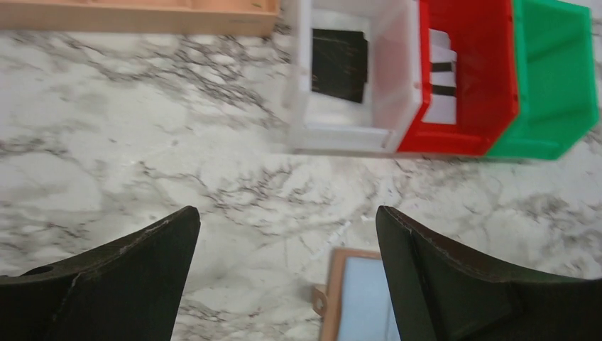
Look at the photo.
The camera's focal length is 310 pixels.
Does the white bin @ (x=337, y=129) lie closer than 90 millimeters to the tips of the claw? no
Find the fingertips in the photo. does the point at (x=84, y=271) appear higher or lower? lower
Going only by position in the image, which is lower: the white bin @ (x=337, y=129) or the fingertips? the fingertips
